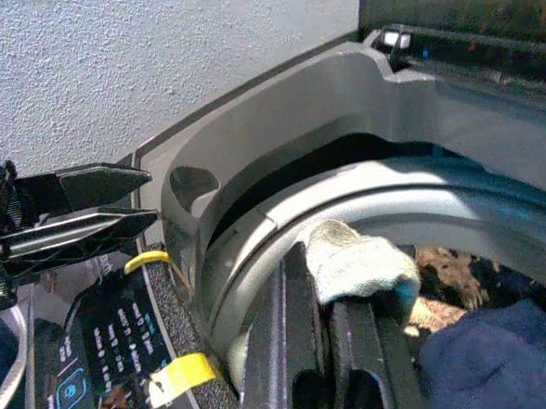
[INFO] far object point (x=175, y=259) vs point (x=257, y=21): Point (x=257, y=21).
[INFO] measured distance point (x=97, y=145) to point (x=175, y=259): 11.8 inches.
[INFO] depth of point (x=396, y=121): 15.1 inches.
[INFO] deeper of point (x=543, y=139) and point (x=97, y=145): Point (x=97, y=145).
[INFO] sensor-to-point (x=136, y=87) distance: 18.3 inches.
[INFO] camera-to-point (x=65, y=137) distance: 17.7 inches.
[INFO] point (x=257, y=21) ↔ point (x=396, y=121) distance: 9.9 inches.
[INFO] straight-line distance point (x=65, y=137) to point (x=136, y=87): 4.1 inches.
